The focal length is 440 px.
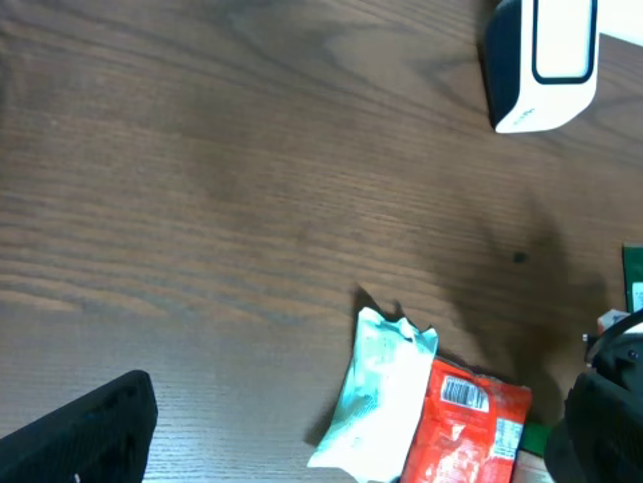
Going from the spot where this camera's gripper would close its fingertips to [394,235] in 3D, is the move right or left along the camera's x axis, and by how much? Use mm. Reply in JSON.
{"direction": "right", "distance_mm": 59}

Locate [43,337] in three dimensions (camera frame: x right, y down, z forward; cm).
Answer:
(-19.4, 6.7, 31.8)

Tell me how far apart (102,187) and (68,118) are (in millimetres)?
57

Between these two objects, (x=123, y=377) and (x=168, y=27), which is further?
(x=168, y=27)

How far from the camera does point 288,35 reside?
0.391 metres

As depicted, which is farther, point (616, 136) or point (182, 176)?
point (616, 136)

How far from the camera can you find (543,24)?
0.358 metres

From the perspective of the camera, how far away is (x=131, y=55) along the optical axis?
0.357m

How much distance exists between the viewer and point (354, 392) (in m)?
0.346

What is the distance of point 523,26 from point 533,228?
19.0 cm

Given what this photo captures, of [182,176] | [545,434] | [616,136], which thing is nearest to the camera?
[182,176]

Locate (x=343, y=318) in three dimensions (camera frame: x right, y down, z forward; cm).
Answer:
(1.9, 6.5, 36.9)

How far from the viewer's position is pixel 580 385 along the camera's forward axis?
85 mm

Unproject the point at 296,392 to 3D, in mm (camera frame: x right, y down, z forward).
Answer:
(-19, 121, 352)

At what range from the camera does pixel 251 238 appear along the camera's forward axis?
360mm

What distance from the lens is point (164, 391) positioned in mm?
331

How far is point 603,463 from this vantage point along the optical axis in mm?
78

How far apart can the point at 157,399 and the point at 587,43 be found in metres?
0.458

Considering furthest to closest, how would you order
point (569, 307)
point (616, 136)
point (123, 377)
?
point (616, 136) > point (569, 307) > point (123, 377)

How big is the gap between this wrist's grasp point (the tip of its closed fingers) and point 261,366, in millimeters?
267

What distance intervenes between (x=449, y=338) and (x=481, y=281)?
64 mm

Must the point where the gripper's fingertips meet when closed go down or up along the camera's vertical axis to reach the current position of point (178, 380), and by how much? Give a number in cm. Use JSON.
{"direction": "down", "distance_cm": 7.0}

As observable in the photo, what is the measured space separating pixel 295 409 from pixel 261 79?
0.277m

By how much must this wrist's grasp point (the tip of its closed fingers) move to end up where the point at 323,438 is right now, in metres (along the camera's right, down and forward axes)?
(-0.005, 0.125, 0.256)

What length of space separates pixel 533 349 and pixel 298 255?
24.8 centimetres

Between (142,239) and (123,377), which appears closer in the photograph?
(123,377)

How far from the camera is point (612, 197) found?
1.493 feet
